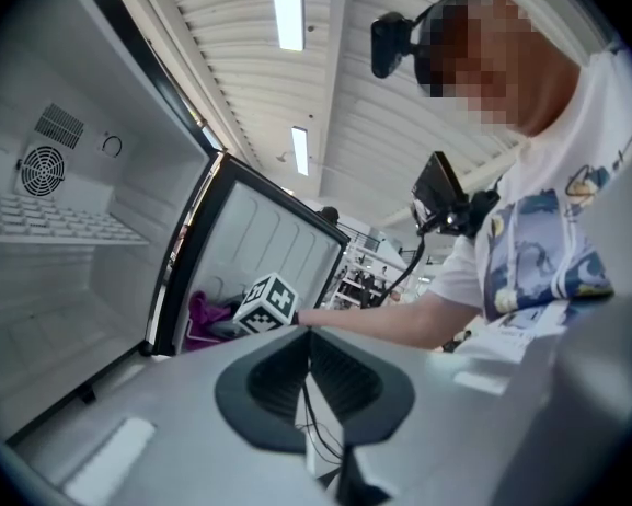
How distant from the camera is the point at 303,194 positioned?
12.855 feet

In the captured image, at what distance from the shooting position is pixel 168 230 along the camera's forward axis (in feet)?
0.746

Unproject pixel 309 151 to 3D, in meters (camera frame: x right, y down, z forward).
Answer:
(-0.101, -1.778, 2.603)

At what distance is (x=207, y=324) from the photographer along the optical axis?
25.9 cm

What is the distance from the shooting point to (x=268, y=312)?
221 mm

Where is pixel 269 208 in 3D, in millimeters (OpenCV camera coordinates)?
(-95, -92, 325)

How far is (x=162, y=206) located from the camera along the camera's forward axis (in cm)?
22.0

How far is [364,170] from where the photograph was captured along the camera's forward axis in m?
2.537

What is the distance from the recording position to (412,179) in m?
2.199

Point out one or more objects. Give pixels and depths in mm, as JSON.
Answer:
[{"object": "cloth", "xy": [207, 314], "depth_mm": 261}]

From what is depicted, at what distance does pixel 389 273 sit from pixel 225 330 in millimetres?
4087

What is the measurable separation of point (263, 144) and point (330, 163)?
1.445 metres

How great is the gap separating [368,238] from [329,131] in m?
2.647

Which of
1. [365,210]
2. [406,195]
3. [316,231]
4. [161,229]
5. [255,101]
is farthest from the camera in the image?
[365,210]

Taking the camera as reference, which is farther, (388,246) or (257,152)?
(388,246)

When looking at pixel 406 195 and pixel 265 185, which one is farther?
pixel 406 195

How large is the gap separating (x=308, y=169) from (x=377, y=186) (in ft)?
4.271

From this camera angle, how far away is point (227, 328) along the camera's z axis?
25.6cm
